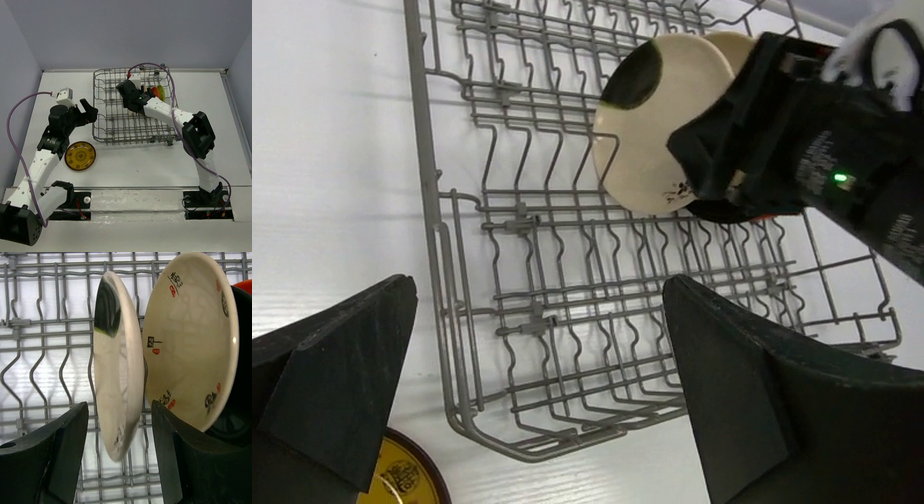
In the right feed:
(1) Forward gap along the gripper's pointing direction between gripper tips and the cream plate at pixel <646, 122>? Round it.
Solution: The cream plate at pixel <646, 122>: 25cm.
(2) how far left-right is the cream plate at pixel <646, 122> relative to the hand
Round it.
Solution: 9cm right to line up with the cream plate at pixel <646, 122>.
